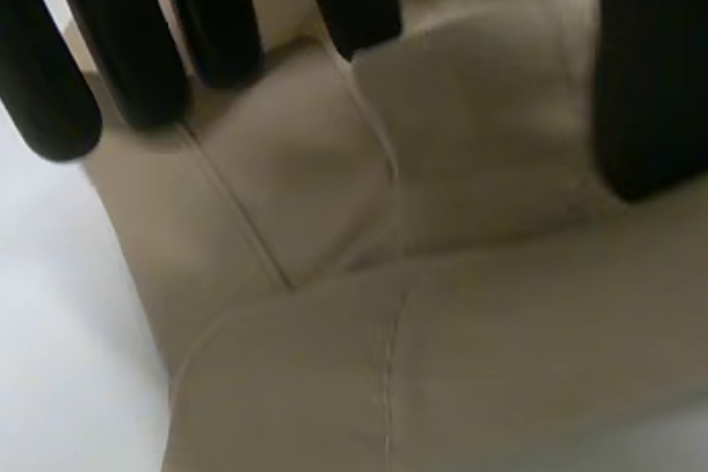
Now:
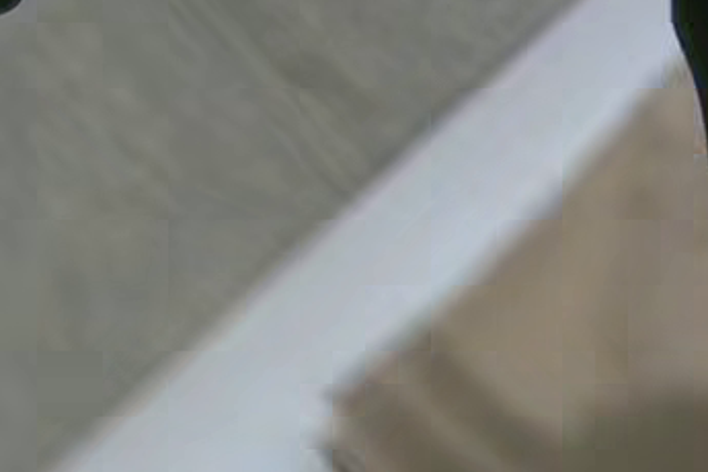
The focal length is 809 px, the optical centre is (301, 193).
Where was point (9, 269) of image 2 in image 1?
out of view
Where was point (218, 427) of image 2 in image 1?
out of view
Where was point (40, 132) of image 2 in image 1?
out of view
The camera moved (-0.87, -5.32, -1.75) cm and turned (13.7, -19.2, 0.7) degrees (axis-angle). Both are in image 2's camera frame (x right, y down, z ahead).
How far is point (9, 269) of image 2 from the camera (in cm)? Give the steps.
Match in image 1: out of view, so can't triangulate
Depth ≈ 53.8 cm
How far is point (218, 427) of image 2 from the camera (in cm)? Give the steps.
Match in image 1: out of view, so can't triangulate
Depth ≈ 49.8 cm
